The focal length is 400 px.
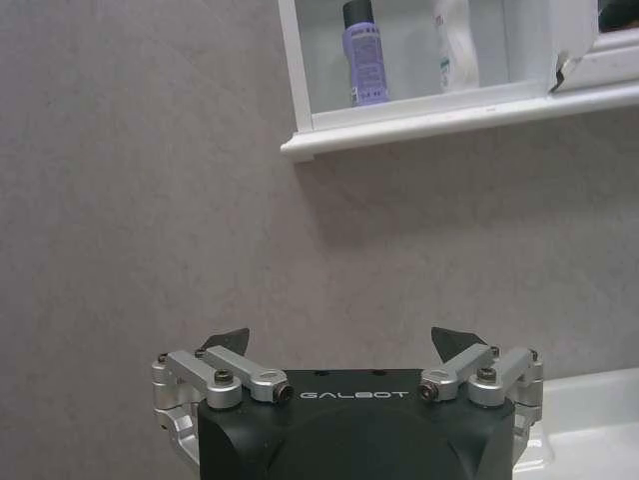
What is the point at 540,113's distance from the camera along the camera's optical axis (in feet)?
1.365

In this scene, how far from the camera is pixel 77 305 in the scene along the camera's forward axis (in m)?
0.582

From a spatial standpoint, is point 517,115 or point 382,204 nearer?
point 517,115

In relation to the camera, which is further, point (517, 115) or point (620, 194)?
point (620, 194)

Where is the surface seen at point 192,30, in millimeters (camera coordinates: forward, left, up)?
(526, 173, 288)

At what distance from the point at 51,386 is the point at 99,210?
0.286 m

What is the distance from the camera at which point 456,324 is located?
0.570m

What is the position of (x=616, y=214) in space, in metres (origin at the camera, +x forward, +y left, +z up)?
(0.543, -0.410, 0.042)

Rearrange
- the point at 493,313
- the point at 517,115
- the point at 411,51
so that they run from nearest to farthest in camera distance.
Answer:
the point at 517,115, the point at 411,51, the point at 493,313

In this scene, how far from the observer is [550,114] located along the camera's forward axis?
1.390 feet

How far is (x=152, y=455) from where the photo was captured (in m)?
0.612

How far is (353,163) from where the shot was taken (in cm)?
54.1

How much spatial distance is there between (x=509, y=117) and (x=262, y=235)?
341 millimetres

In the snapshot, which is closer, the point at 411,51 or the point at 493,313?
the point at 411,51

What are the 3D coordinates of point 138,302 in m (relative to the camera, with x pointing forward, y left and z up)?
(0.579, 0.270, -0.085)

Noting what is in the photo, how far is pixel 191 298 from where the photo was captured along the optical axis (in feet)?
1.892

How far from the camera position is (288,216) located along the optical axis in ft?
1.823

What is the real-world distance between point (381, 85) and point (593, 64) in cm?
21.9

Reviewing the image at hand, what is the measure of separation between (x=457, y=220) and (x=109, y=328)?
53.2cm

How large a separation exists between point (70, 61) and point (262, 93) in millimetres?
266

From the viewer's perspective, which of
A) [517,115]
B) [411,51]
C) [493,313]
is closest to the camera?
[517,115]

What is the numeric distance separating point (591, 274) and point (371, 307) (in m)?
0.315

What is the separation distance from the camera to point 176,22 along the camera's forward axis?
525 millimetres
